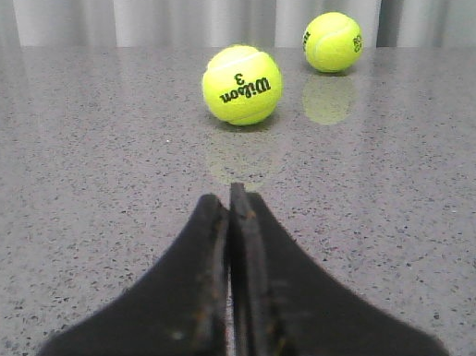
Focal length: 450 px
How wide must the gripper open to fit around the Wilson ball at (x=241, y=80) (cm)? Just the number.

6.4

